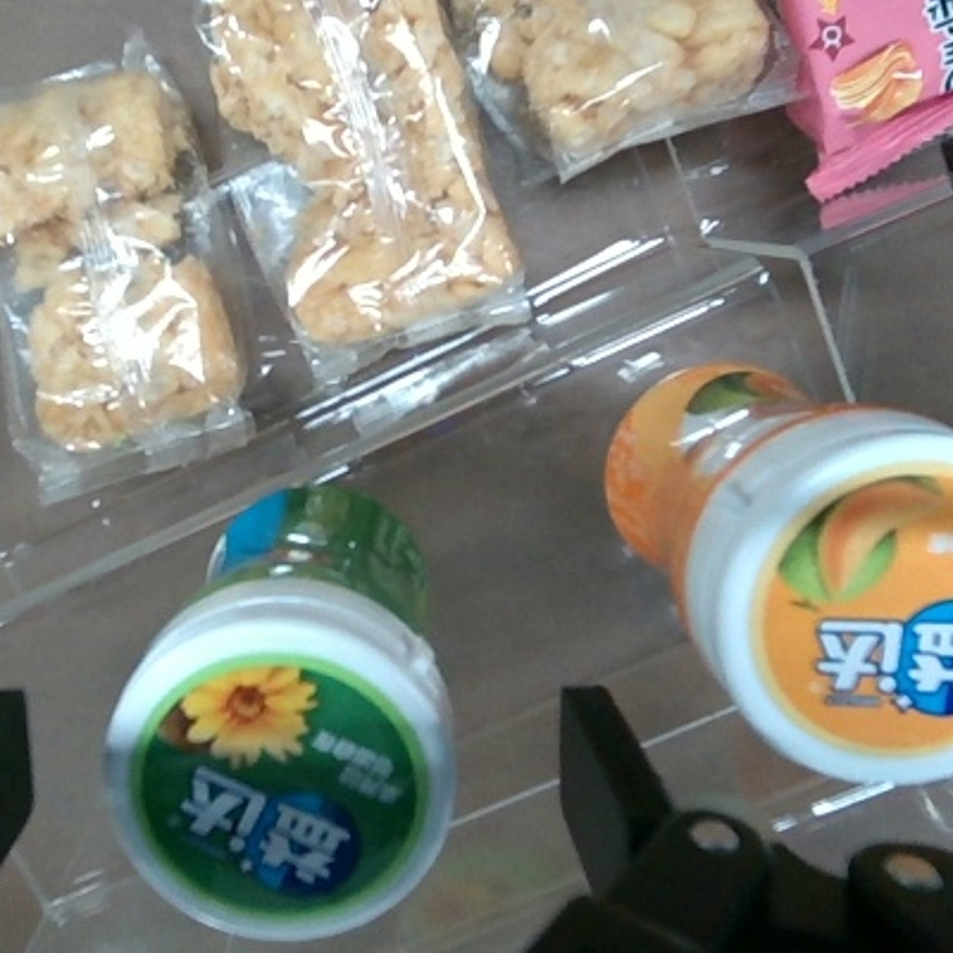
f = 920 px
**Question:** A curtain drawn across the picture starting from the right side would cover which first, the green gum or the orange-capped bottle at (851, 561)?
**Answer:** the orange-capped bottle

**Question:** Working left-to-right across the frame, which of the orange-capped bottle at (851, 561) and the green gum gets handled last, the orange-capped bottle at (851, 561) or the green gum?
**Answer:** the orange-capped bottle

